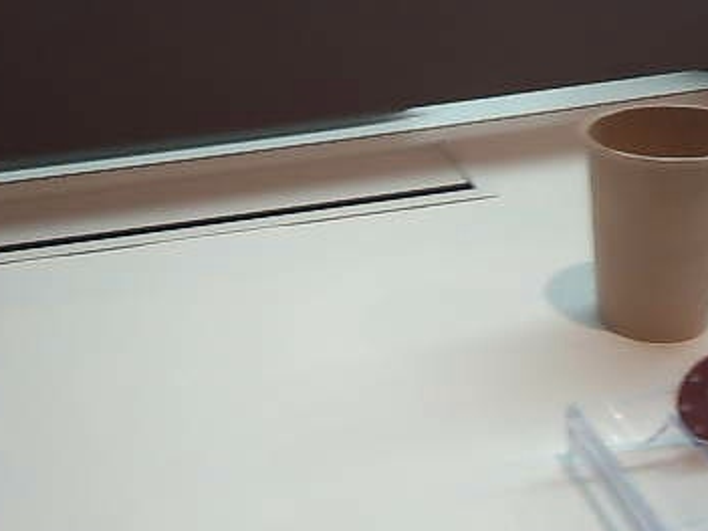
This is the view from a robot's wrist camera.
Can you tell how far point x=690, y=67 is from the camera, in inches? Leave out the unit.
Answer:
29.1
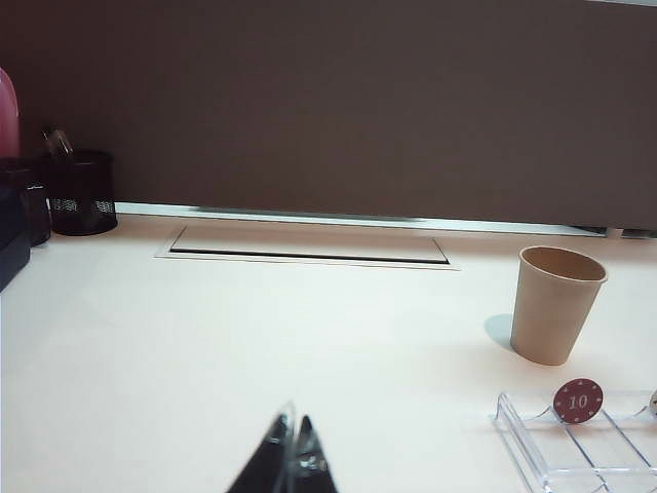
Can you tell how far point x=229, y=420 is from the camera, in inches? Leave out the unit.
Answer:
13.4
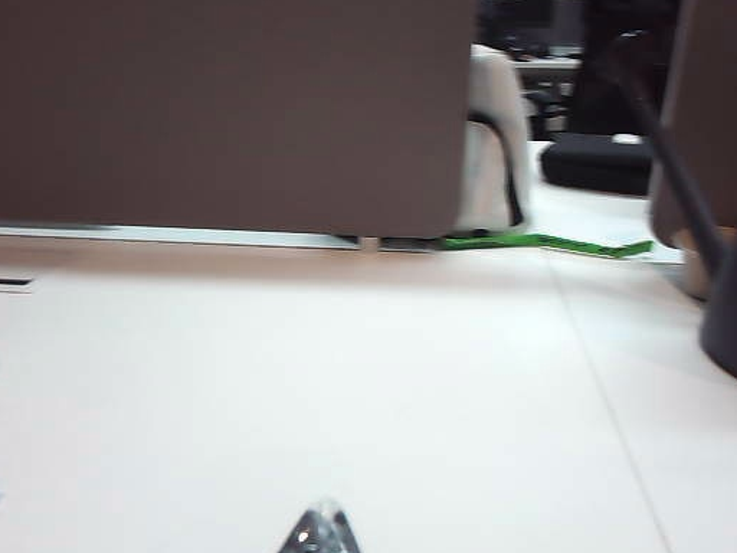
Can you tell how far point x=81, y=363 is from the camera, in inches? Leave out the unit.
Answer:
20.0
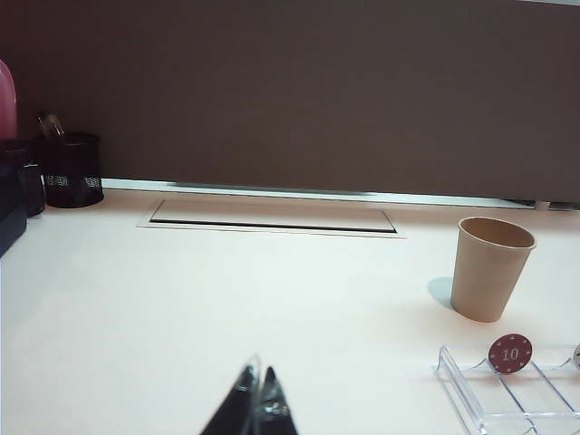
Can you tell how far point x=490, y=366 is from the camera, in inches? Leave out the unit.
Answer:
14.3
